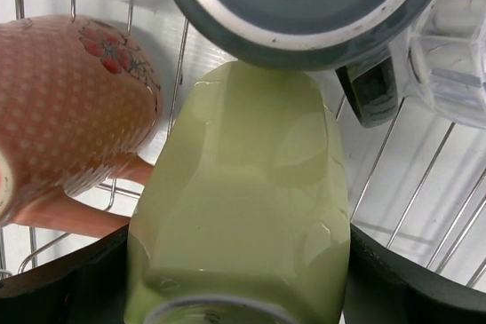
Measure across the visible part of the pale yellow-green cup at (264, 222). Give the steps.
Real size ≈ 6.3 cm
Edge pixels: (135, 208), (349, 232)
Size in pixels = √((349 − 135)² + (232 − 208)²) = 215 px
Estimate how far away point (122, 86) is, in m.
0.14
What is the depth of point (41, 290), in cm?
7.1
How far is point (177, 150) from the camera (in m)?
0.11
